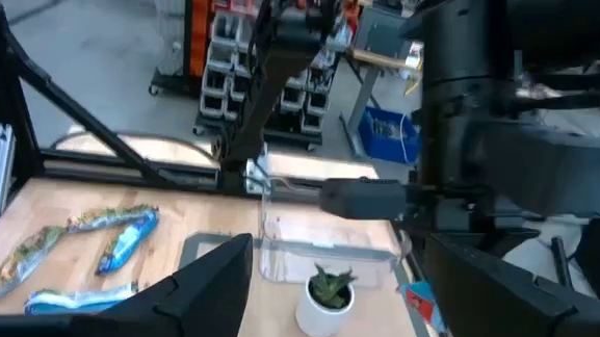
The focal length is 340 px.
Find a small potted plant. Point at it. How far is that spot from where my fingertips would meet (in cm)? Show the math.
Where the fingertips would meet: at (339, 247), depth ≈ 10.9 cm
Small potted plant: at (328, 296), depth ≈ 48.6 cm
Forward = object depth − fingertip depth = 48.6 − 10.9 = 37.7 cm
Right of the fingertips ≈ 2.0 cm
Down from the fingertips ≈ 13.7 cm
Total distance = √(forward² + right² + down²) = √(37.7² + 2.0² + 13.7²) = 40.2 cm
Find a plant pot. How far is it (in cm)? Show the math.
Position in the image: (320, 320)
Opposite edges: (297, 308), (349, 313)
Apparent size = √((349 − 297)² + (313 − 308)²) = 52 px
Actual size ≈ 7.9 cm
Distance from the camera = focal length × actual size ÷ apparent size = 340 × 7.9 ÷ 52 = 51.7 cm
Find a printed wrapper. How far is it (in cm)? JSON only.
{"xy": [22, 260], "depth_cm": 46.8}
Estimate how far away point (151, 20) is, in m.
3.817
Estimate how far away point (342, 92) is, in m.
3.672
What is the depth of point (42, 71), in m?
0.513
